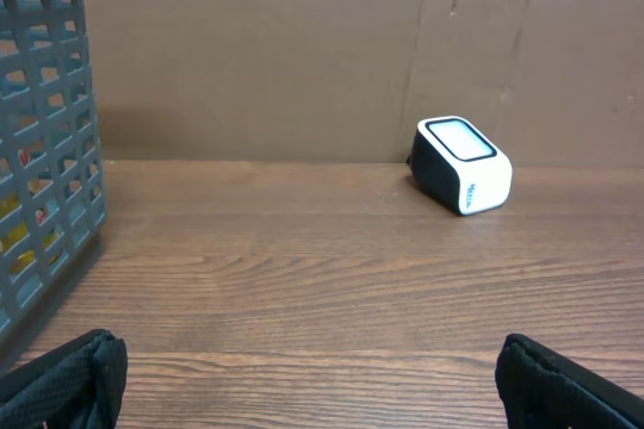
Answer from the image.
**Question:** How far in front of the tool tip does the basket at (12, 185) sit along the gripper's axis, ignoring sideways offset in mm? Reply in plain English.
**Answer:** 155 millimeters forward.

**Question:** What is the lateral distance, with direction, from the gripper tips to the basket in mm? Reply in plain English.
**Answer:** Just about 184 millimeters to the left.

